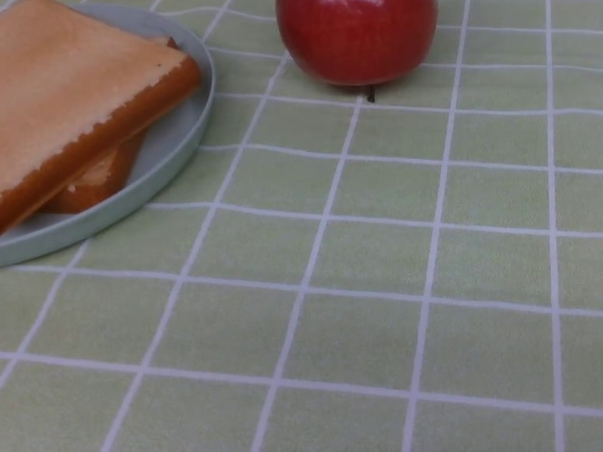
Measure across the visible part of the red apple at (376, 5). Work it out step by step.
Physical span ≈ 7.6 cm
Endpoints: (276, 5), (437, 5)
Span in pixels = 437 − 276 = 161 px
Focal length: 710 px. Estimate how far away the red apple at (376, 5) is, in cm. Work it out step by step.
Distance from the camera = focal length × physical span / span in pixels = 710 × 7.6 / 161 = 33.5 cm
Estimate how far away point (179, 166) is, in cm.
31.9
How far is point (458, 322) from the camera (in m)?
0.261
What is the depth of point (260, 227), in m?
0.300
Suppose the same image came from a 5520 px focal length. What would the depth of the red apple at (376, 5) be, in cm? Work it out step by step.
Distance from the camera = focal length × physical span / span in pixels = 5520 × 7.6 / 161 = 260.6 cm
